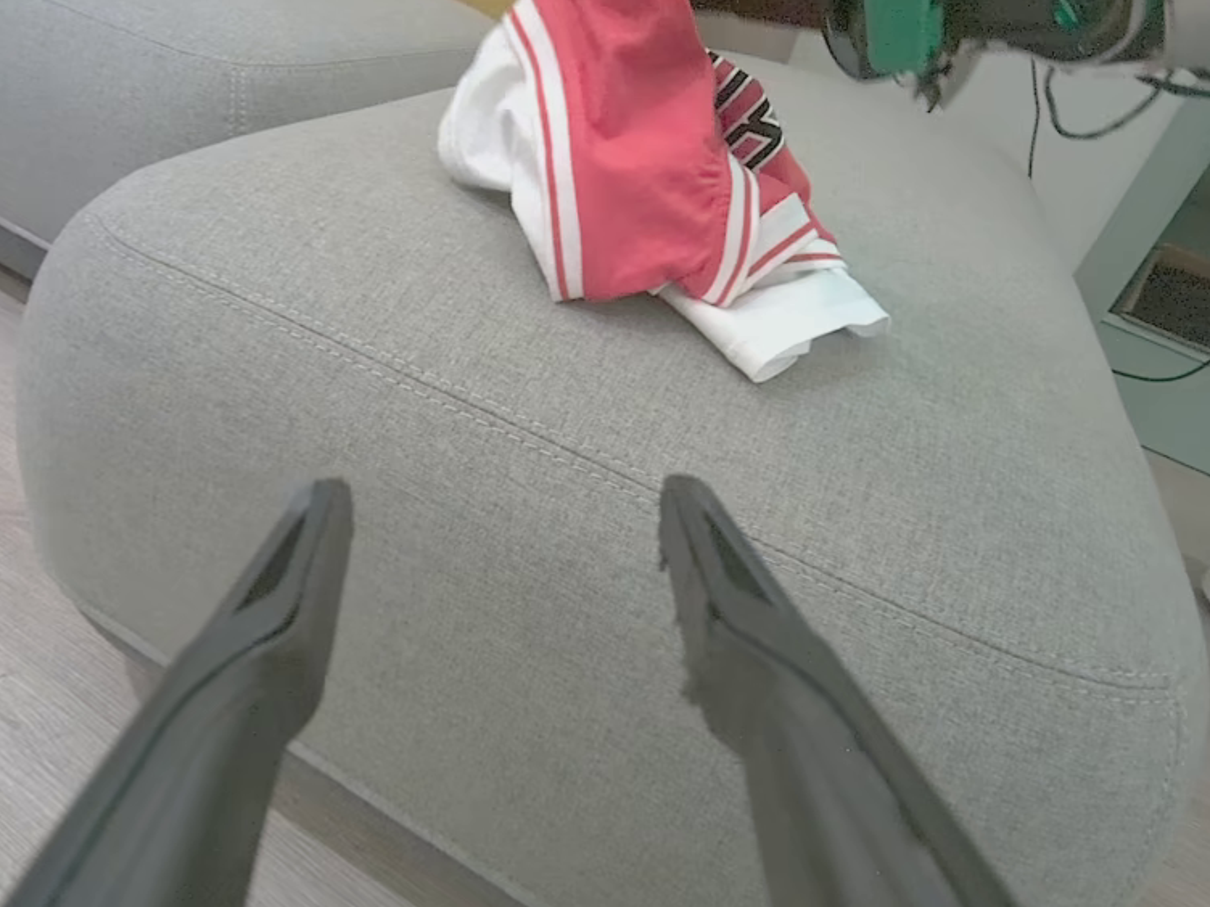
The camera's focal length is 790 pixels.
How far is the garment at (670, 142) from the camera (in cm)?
35.8
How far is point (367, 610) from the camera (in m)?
0.326
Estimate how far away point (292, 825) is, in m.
0.480
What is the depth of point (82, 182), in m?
0.701
